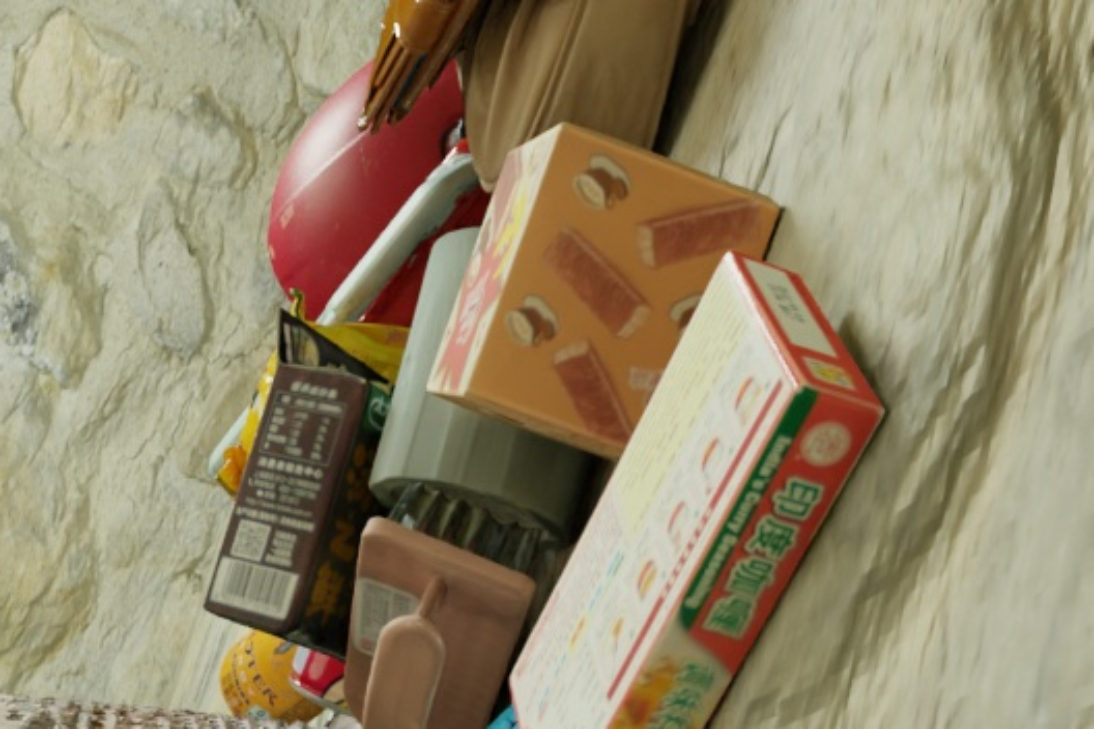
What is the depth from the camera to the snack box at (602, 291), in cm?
64.2
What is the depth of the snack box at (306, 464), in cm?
77.8
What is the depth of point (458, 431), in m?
0.71
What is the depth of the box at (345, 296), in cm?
96.0
